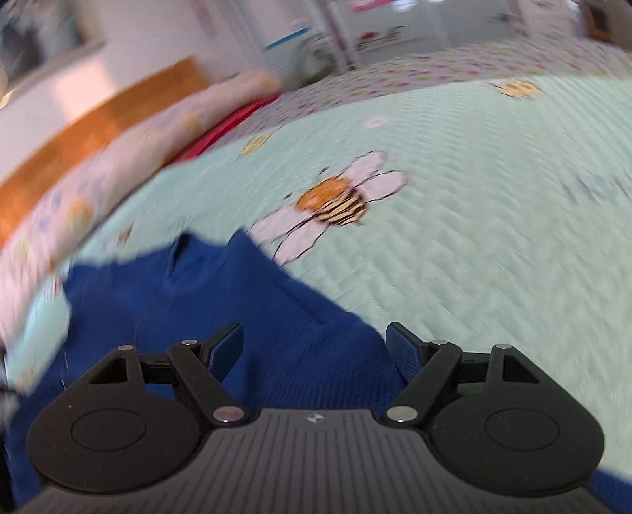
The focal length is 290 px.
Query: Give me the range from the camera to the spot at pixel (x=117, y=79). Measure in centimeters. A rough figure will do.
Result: 122
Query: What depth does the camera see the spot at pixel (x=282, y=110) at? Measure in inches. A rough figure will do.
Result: 39
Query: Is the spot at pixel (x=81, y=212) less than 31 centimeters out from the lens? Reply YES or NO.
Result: NO.
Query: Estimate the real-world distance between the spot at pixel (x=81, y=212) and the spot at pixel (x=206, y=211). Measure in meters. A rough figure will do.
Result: 0.62
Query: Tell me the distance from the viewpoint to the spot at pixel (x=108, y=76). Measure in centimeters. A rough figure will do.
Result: 116
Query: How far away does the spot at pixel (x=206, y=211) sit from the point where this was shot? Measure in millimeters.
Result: 448
